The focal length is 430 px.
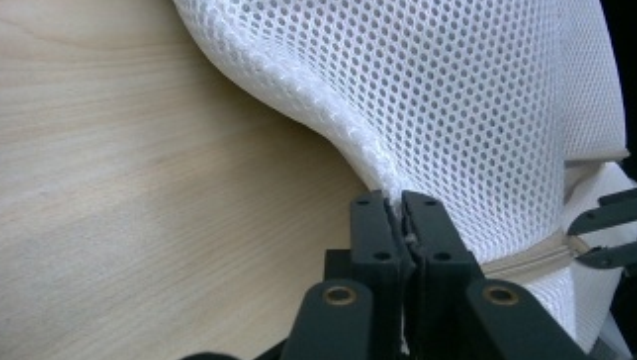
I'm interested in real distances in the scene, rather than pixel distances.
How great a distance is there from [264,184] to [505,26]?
0.399ft

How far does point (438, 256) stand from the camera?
7.8 centimetres

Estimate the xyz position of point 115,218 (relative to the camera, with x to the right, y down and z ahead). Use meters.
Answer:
(-0.068, 0.013, 0.151)

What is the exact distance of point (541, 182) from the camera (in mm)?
184

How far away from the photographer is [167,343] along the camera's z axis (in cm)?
14.1

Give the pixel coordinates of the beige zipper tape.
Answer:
(535,258)

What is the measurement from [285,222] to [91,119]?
0.08 m

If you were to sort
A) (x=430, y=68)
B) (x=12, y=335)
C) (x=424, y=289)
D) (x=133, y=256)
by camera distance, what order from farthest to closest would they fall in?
(x=430, y=68) > (x=133, y=256) > (x=12, y=335) > (x=424, y=289)

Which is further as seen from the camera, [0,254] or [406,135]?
[406,135]

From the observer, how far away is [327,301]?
0.07m

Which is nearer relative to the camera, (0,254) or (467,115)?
(0,254)

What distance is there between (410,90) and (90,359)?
0.475ft

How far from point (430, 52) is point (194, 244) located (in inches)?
4.67

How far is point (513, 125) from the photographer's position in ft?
0.59

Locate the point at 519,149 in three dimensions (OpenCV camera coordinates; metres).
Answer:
(0.088, -0.014, 0.181)

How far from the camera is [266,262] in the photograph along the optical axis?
0.562ft

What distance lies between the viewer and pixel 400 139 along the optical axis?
0.588ft

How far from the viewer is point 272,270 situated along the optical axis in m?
0.17
